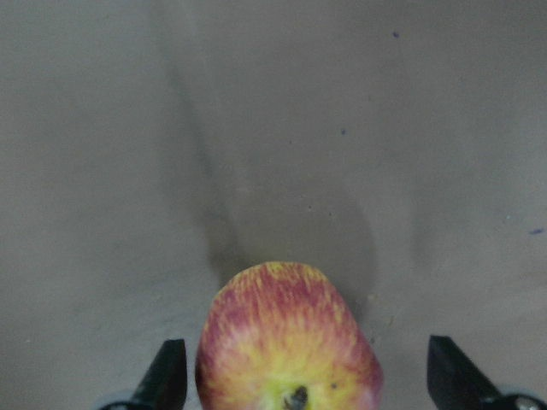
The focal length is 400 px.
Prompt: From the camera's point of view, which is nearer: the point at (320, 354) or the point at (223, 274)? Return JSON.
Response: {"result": "point at (320, 354)"}

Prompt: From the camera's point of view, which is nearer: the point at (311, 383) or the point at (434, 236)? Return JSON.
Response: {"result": "point at (311, 383)"}

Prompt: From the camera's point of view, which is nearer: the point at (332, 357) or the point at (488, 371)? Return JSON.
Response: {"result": "point at (332, 357)"}

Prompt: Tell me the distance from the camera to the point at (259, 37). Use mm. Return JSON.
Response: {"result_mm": 168}

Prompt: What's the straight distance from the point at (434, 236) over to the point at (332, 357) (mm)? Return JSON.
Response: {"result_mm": 86}

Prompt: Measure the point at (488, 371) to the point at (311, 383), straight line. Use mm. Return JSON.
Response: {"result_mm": 115}

